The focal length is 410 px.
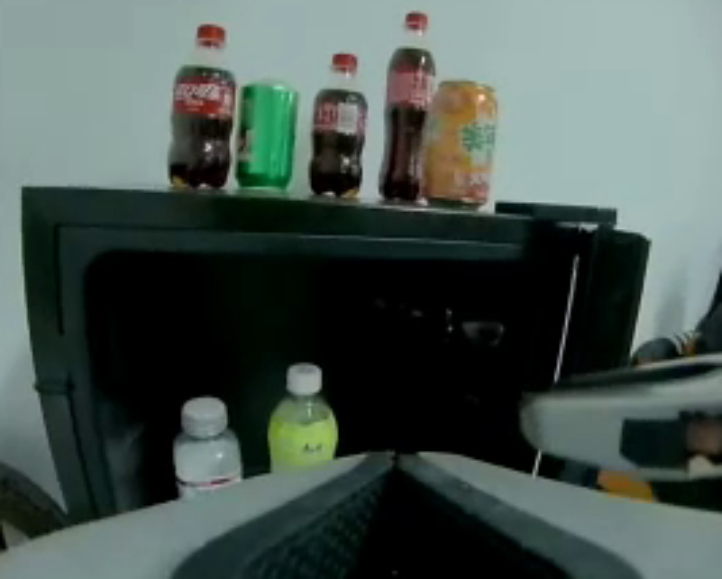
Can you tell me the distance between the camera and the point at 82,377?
218 millimetres

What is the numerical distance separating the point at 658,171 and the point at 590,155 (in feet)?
1.127

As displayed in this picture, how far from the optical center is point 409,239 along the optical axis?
0.265 m

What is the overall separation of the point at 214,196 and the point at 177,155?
19.4 centimetres

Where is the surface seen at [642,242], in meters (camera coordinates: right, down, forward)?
(0.207, -0.033, 0.261)

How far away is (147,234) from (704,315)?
1871mm

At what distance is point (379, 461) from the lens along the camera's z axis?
0.105 metres

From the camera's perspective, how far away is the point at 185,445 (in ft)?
1.182

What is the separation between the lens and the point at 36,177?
0.489 metres

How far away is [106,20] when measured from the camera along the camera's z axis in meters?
0.464

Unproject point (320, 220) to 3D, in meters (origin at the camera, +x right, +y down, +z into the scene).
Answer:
(-0.025, -0.041, 0.243)

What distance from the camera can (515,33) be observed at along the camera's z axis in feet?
2.315

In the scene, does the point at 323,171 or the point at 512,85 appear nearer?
the point at 323,171

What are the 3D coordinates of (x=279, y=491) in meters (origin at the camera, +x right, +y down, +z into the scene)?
(-0.019, 0.047, 0.091)

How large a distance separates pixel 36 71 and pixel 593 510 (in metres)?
0.717

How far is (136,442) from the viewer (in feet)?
0.976

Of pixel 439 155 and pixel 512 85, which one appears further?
pixel 512 85

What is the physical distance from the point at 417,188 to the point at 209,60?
28.1 centimetres

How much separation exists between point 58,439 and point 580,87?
1067 mm

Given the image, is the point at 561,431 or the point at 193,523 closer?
the point at 193,523

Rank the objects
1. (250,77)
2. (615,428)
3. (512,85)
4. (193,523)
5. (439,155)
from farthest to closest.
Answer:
(512,85)
(250,77)
(439,155)
(615,428)
(193,523)

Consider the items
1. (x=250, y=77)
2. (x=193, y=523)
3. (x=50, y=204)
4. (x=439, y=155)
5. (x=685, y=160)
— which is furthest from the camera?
(x=685, y=160)

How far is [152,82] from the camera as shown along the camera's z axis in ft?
1.692
